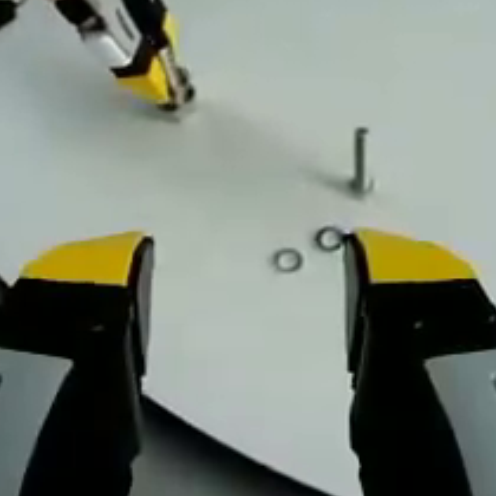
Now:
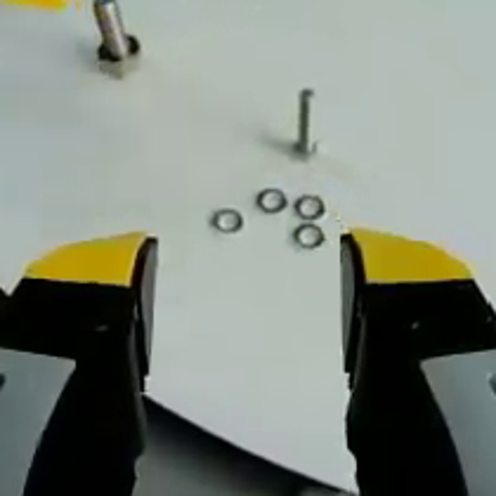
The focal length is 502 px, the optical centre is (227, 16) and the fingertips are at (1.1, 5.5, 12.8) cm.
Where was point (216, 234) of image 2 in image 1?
[275, 272]
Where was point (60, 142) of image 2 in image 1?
[118, 186]
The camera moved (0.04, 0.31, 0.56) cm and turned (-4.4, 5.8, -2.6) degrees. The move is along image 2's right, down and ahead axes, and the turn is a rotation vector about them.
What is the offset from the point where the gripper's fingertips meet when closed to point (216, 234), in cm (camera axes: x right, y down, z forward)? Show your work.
In image 1: (275, 272)
Lens distortion: too large to triangulate
Depth by eye ~ 27.4 cm
Right of the camera ~ -0.7 cm
Down from the camera ~ 12.8 cm
From the fingertips = (right, down, depth) - fingertips = (-0.7, 12.8, 27.4) - (1.1, 5.5, 12.8) = (-1.8, 7.3, 14.6) cm
Would the fingertips close on that exact spot? no
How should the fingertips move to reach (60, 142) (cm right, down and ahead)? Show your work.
In image 1: (118, 186)
Lens distortion: too large to triangulate
Depth by eye ~ 33.5 cm
Right of the camera ~ -11.9 cm
Down from the camera ~ 9.0 cm
From the fingertips = (right, down, depth) - fingertips = (-11.9, 9.0, 33.5) - (1.1, 5.5, 12.8) = (-13.0, 3.5, 20.7) cm
Would the fingertips close on that exact spot? no
